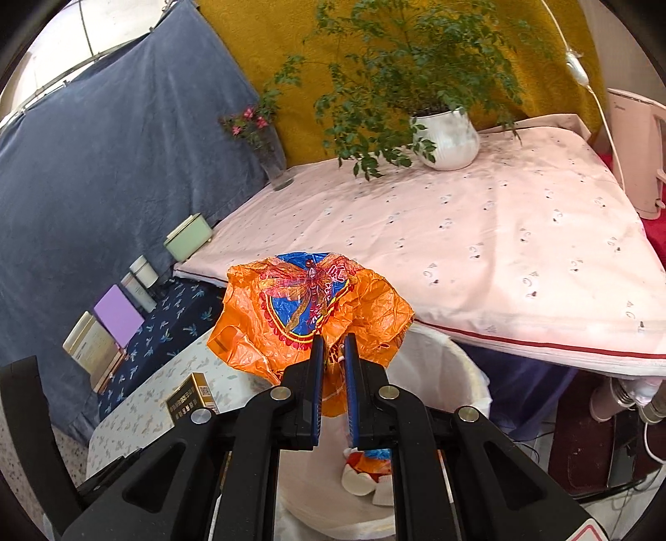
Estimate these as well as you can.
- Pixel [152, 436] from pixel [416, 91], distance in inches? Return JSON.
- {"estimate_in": 35.6}
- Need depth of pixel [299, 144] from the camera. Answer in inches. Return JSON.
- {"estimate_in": 40.7}
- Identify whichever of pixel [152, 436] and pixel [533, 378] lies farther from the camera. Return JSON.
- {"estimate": "pixel [152, 436]"}
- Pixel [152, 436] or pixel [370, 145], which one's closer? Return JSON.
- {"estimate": "pixel [152, 436]"}
